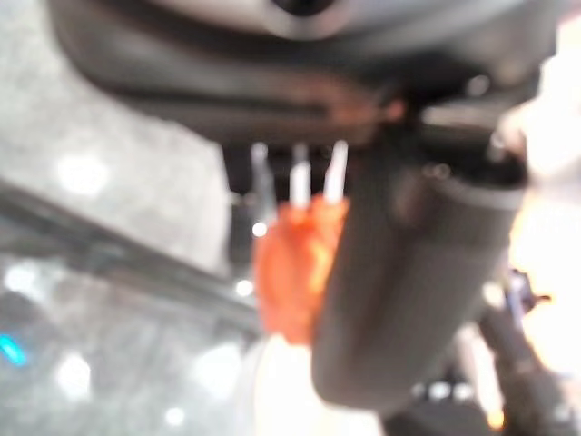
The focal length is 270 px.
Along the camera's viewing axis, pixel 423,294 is 0.06 metres out.
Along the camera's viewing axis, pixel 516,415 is 0.13 metres out.
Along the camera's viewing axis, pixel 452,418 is 0.18 metres out.
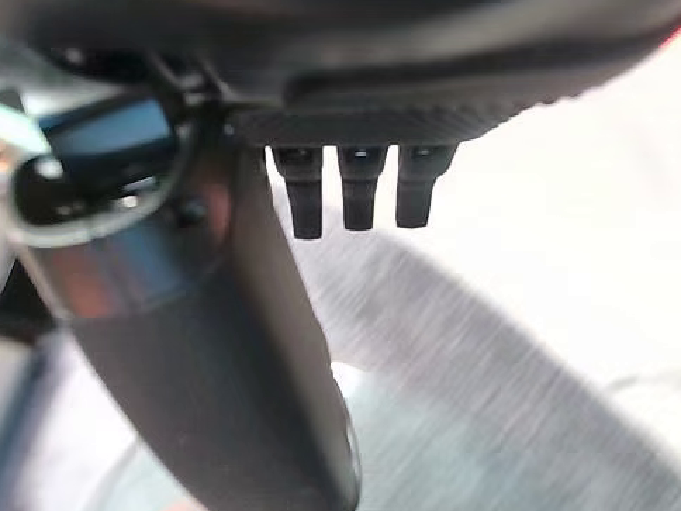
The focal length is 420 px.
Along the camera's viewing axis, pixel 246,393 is 0.07 metres out.
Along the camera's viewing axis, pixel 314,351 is 0.09 metres out.
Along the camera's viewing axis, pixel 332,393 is 0.10 metres out.
